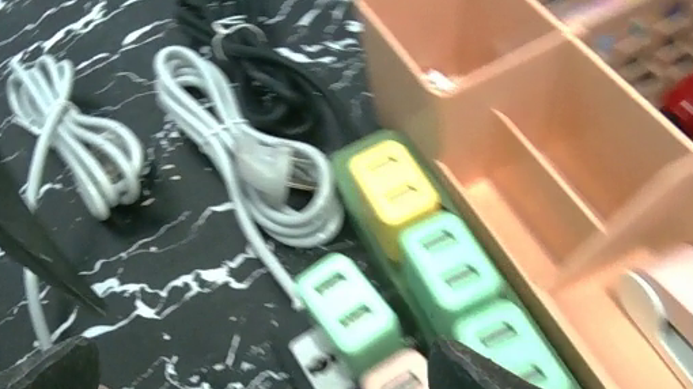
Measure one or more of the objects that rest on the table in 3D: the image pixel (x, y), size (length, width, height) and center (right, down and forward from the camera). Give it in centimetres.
1. coiled white cable: [257, 169], [19.1, 5.8, 4.6], [-6.4, -2.9, 35.5] cm

